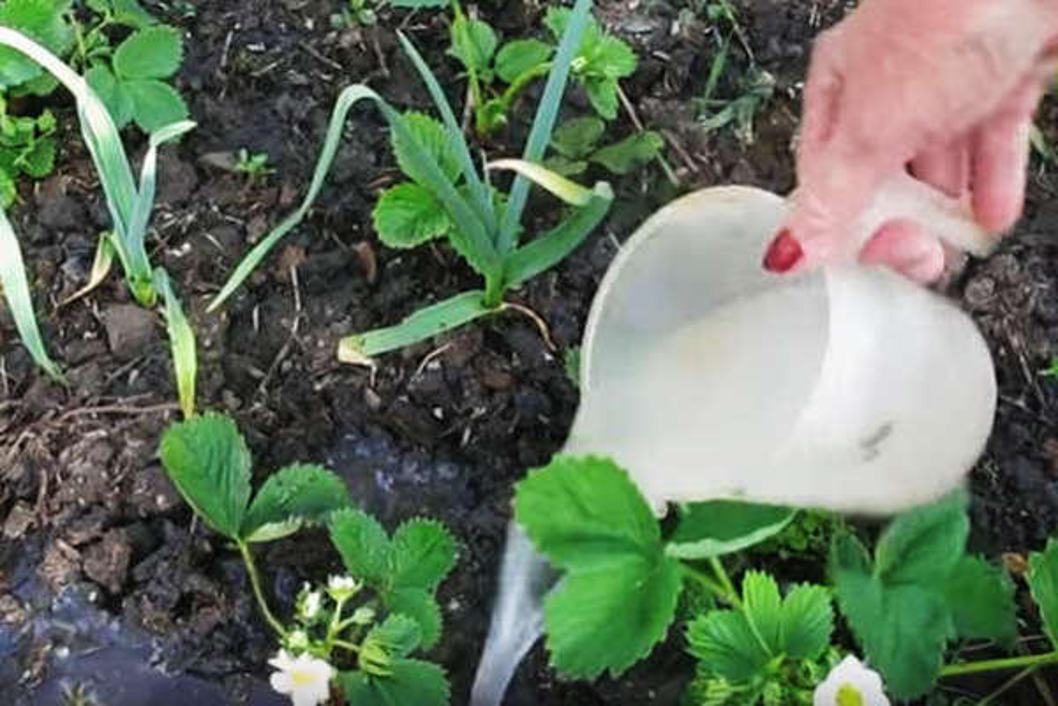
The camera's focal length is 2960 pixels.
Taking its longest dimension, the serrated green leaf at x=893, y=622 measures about 0.066 m.
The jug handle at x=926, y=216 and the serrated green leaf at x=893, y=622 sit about 0.171 m from each other.
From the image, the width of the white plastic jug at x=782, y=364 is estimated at 0.118 m.
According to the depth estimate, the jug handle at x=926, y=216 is 1.077 m from the camera.
